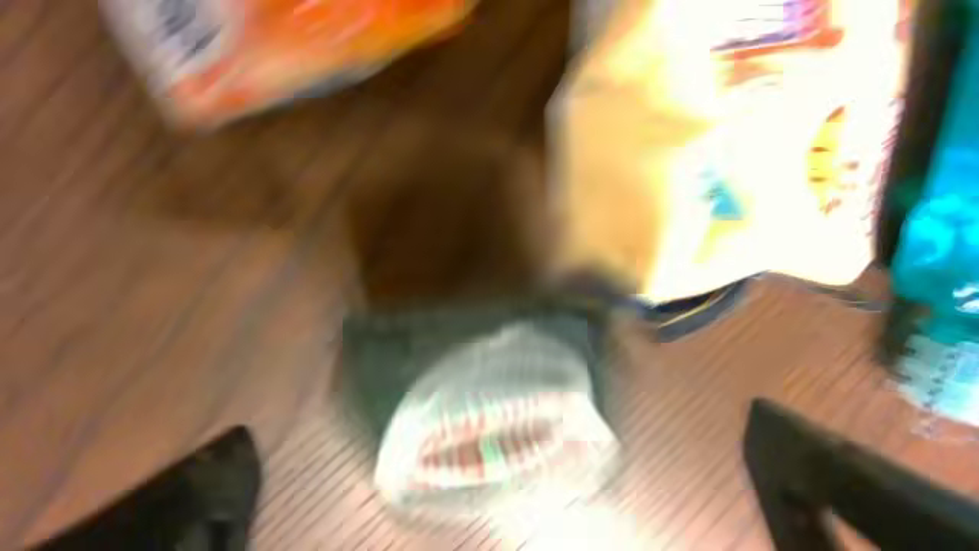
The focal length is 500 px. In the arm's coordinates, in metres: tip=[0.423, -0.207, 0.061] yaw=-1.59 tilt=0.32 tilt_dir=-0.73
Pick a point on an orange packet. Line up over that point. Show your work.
Orange packet: at (291, 45)
Where the gripper would land: (459, 390)
Gap right in the picture ≈ -0.037 m
Gap up in the picture ≈ 0.081 m
Picture right, in the arm's axes = (cos(yaw), sin(yaw)) = (cos(-1.59), sin(-1.59)) = (-0.019, -1.000)
Picture up, in the arm's axes = (-sin(yaw), cos(yaw)) = (1.000, -0.019)
Move = gap right * picture right + gap up * picture up = -0.037 * (-0.019, -1.000) + 0.081 * (1.000, -0.019) = (0.082, 0.035) m
Target = tip + move = (0.423, -0.207) + (0.082, 0.035) = (0.505, -0.172) m
Length of the move = sqrt(0.082^2 + 0.035^2) = 0.089 m
Already lined up (within 0.02 m)? 0.089 >= 0.02, so no
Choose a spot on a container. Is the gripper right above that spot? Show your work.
Container: at (490, 429)
Where the gripper would land: (459, 390)
Gap right in the picture ≈ 0.008 m
Gap up in the picture ≈ -0.010 m
Picture right, in the arm's axes = (cos(yaw), sin(yaw)) = (cos(-1.59), sin(-1.59)) = (-0.019, -1.000)
Picture up, in the arm's axes = (-sin(yaw), cos(yaw)) = (1.000, -0.019)
Move = gap right * picture right + gap up * picture up = 0.008 * (-0.019, -1.000) + (-0.010) * (1.000, -0.019) = (-0.010, -0.008) m
Target = tip + move = (0.423, -0.207) + (-0.010, -0.008) = (0.413, -0.215) m
Length of the move = sqrt((-0.010)^2 + (-0.008)^2) = 0.013 m
Lined up (within 0.02 m)? 0.013 < 0.02, so yes
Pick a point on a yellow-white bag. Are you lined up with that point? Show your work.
Yellow-white bag: at (735, 138)
Where the gripper would land: (459, 390)
Gap right in the picture ≈ 0.067 m
Gap up in the picture ≈ 0.062 m
Picture right, in the arm's axes = (cos(yaw), sin(yaw)) = (cos(-1.59), sin(-1.59)) = (-0.019, -1.000)
Picture up, in the arm's axes = (-sin(yaw), cos(yaw)) = (1.000, -0.019)
Move = gap right * picture right + gap up * picture up = 0.067 * (-0.019, -1.000) + 0.062 * (1.000, -0.019) = (0.061, -0.068) m
Target = tip + move = (0.423, -0.207) + (0.061, -0.068) = (0.484, -0.275) m
Length of the move = sqrt(0.061^2 + (-0.068)^2) = 0.091 m
Lined up (within 0.02 m)? 0.091 >= 0.02, so no
